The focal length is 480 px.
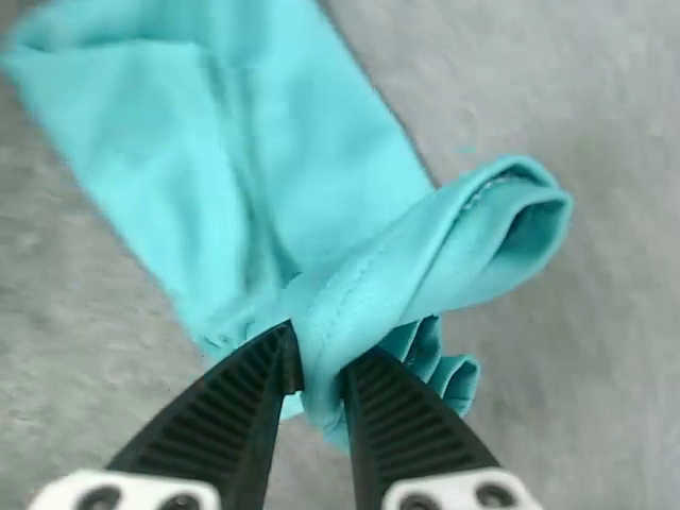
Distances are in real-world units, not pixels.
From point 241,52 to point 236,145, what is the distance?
4.1cm

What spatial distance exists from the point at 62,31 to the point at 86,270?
0.105 meters

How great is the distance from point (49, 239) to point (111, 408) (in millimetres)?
91

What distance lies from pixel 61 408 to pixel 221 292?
0.353 feet

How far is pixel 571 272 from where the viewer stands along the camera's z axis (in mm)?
270

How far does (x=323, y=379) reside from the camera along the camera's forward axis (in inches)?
4.67

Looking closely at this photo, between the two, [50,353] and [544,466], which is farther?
[544,466]

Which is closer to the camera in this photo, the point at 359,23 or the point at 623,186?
the point at 359,23

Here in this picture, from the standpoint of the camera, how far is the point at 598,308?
0.279 metres

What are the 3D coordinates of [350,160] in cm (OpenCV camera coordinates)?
(0.0, -4.4, 22.0)

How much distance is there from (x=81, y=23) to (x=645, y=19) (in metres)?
0.269

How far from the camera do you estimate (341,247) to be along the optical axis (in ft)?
0.742

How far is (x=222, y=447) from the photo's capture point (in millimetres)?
86

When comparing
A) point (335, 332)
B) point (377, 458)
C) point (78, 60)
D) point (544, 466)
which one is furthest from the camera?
point (544, 466)

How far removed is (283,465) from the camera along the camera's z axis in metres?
0.271

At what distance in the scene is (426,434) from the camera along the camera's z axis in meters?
0.090

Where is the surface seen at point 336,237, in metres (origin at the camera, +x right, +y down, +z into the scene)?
(-0.007, -0.009, 0.225)

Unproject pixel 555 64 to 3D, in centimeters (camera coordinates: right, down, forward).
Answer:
(10.3, -9.6, 24.2)

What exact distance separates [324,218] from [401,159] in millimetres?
45

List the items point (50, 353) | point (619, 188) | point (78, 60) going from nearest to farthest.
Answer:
point (78, 60) → point (50, 353) → point (619, 188)

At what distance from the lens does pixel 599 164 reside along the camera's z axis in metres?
0.258

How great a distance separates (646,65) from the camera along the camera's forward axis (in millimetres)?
250

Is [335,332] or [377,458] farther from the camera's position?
[335,332]
